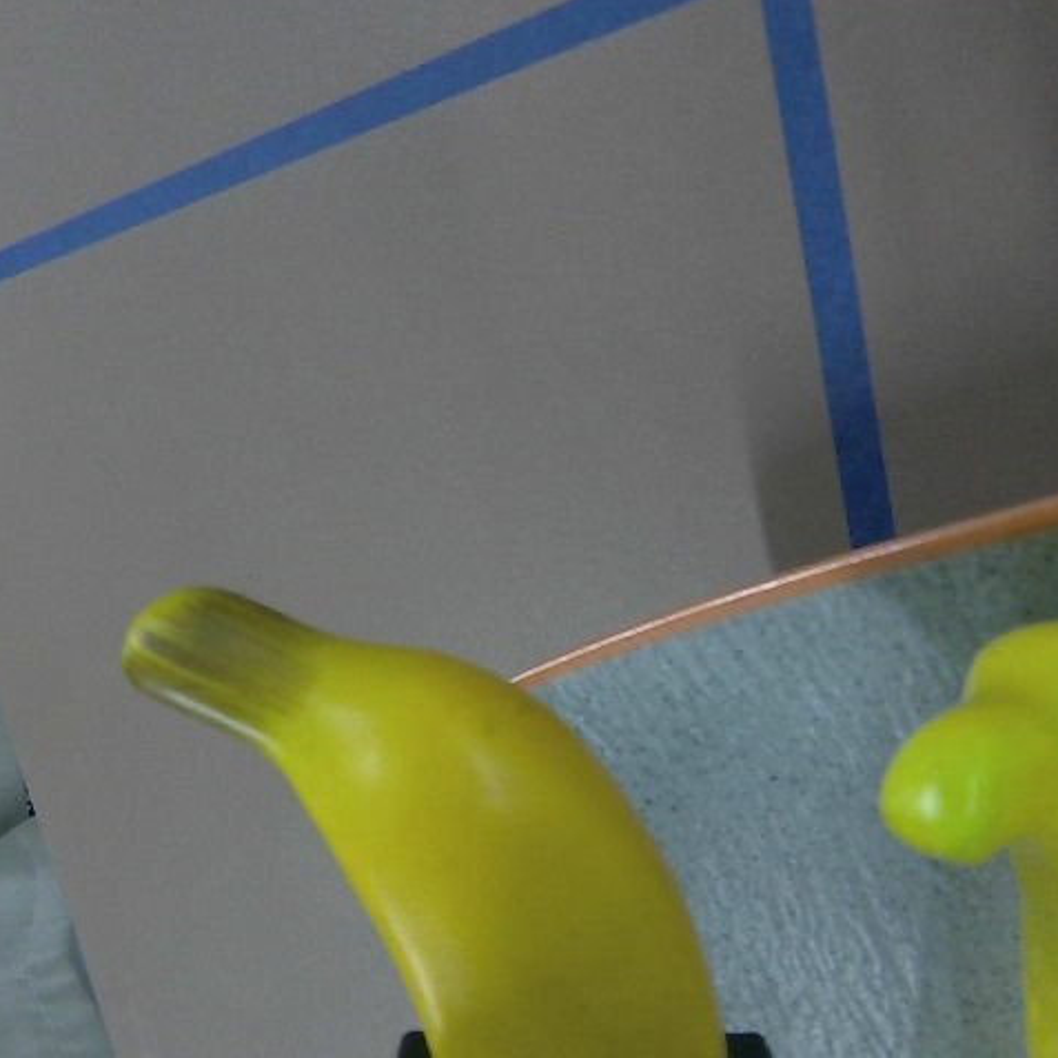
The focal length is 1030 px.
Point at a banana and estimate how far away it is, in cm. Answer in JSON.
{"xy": [515, 886], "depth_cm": 12.4}
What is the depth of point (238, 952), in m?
0.41
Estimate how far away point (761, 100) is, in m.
0.22
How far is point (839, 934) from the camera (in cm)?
21.6
